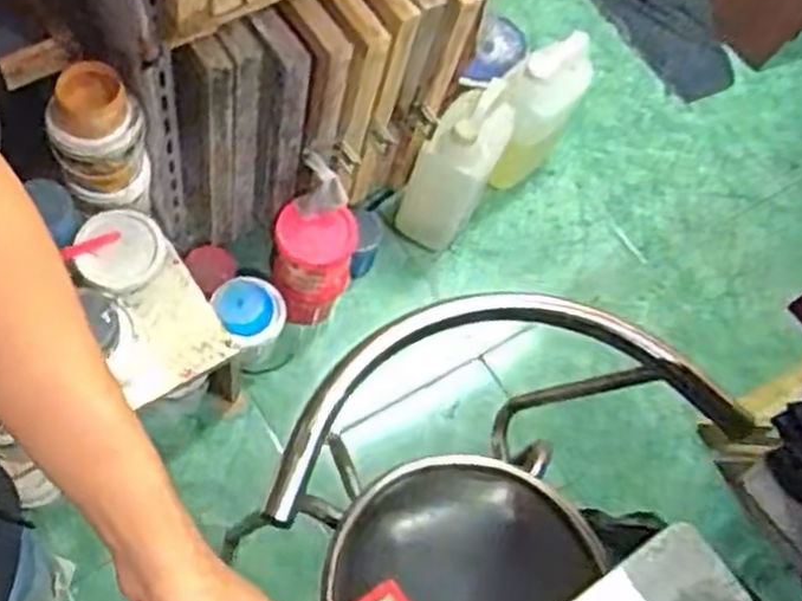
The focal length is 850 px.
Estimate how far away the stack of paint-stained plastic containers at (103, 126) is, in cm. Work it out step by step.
Opposite edges: (87, 60), (104, 209)
Actual size ≈ 21.7 cm
Apparent size = √((104 - 87)² + (209 - 60)²) = 150 px
Depth = focal length × actual size / apparent size = 850 × 21.7 / 150 = 123.0 cm
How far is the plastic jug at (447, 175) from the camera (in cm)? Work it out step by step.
Opposite edges: (498, 79), (416, 245)
Actual size ≈ 33.5 cm
Apparent size = √((498 - 416)² + (245 - 79)²) = 185 px
Depth = focal length × actual size / apparent size = 850 × 33.5 / 185 = 153.9 cm
